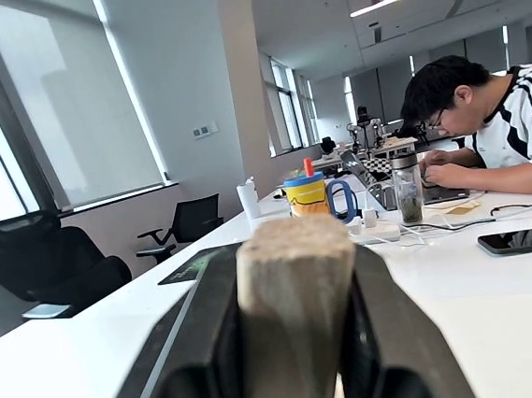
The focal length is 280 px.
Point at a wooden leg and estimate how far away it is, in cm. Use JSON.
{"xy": [295, 263], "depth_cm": 5.9}
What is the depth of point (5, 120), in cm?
152.7
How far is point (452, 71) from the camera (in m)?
0.820
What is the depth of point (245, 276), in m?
0.061
